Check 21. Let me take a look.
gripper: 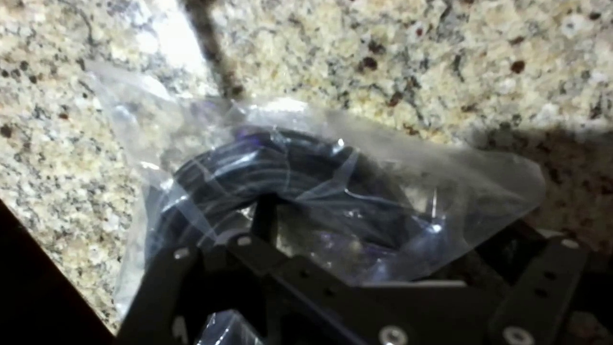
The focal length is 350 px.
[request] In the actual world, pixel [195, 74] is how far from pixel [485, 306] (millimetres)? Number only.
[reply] 147
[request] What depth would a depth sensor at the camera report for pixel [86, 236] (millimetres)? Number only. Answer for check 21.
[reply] 192
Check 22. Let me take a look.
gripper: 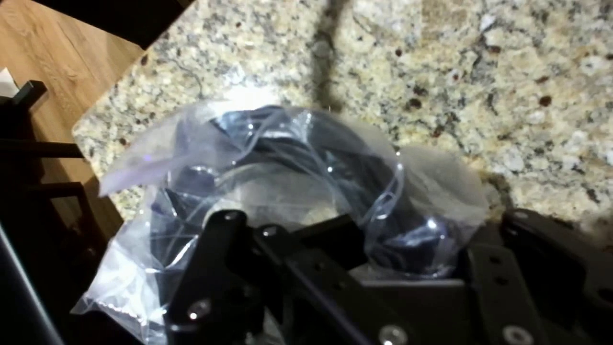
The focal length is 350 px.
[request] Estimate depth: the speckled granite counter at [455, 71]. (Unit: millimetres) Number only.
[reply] 179
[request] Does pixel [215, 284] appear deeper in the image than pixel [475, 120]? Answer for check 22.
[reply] no
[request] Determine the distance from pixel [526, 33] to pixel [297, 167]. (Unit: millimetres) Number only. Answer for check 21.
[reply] 106
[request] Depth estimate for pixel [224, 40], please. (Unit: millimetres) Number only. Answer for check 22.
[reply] 219
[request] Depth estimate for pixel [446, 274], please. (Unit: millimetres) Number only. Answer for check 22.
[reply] 96
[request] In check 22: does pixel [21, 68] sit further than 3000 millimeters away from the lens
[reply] no
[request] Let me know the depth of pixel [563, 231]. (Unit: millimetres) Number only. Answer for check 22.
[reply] 111
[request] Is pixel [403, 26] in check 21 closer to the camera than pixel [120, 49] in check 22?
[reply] yes
